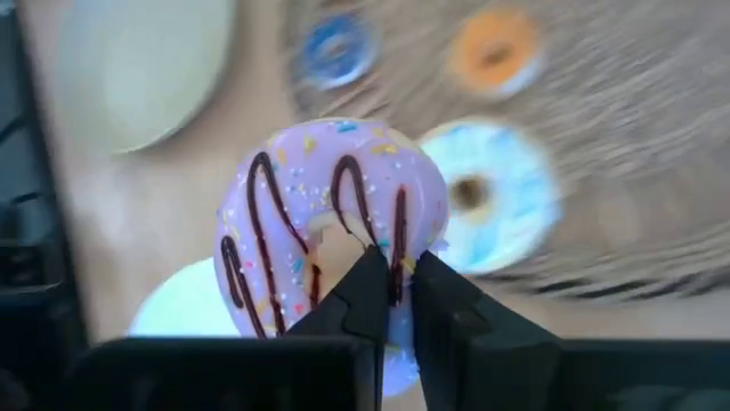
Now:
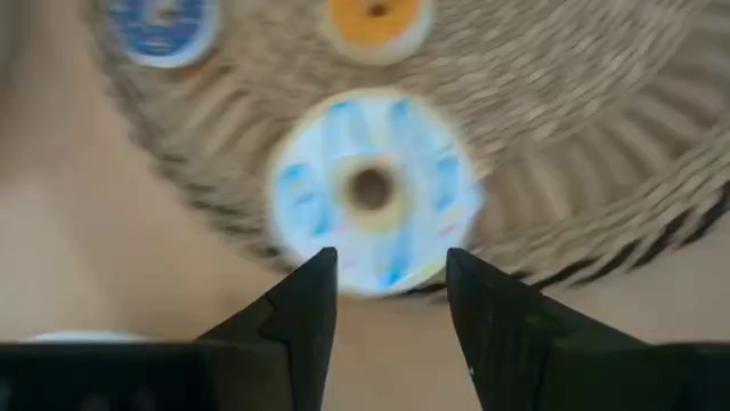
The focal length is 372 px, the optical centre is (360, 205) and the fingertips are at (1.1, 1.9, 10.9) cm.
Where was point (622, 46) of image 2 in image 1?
[718, 101]
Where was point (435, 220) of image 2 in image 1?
[512, 225]
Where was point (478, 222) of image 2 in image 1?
[552, 232]
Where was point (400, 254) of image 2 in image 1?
[481, 244]
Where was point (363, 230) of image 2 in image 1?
[462, 221]
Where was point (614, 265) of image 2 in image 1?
[669, 289]
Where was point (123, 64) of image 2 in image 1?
[303, 81]
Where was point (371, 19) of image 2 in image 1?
[488, 64]
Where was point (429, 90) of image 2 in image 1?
[530, 122]
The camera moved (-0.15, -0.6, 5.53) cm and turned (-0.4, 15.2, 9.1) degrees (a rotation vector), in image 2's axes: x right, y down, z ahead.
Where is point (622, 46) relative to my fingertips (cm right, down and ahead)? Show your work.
Same point in image 1: (718, 101)
Lens distortion: small
Without the rotation = (718, 101) rotated by (0.4, -15.2, -9.1) degrees = (548, 78)
Shift in x = 548 − 622 = -74 px
Pixels from centre = 548 − 360 = 188 px
Depth = (focal length × move right − pixels from centre × move ahead) ÷ shift = (372 × (-0.15) − 188 × 5.53) ÷ (-74) = (-55.8 − 1039.64) ÷ (-74) = -1095.44 ÷ (-74) = 14.8 cm
Right of the camera ≈ 10.6 cm
Down from the camera ≈ -6.5 cm
Offset = (right, down, depth) − fingertips = (10.6, -6.5, 14.8) − (1.1, 1.9, 10.9) = (9.5, -8.4, 3.9) cm
Between the fingers? no
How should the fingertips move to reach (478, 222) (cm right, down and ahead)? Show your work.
Same point in image 1: (552, 232)
Lens distortion: small, but the point shifts too little to triangulate reliably
Depth by eye ≈ 15.4 cm
Right of the camera = (x − centre x) × depth ÷ focal length = (478 − 360) × 15.4 ÷ 372 = 4.9 cm
Down from the camera = (y − centre y) × depth ÷ focal length = (222 − 205) × 15.4 ÷ 372 = 0.7 cm
Offset = (right, down, depth) − fingertips = (4.9, 0.7, 15.4) − (1.1, 1.9, 10.9) = (3.8, -1.2, 4.5) cm
Between the fingers? no
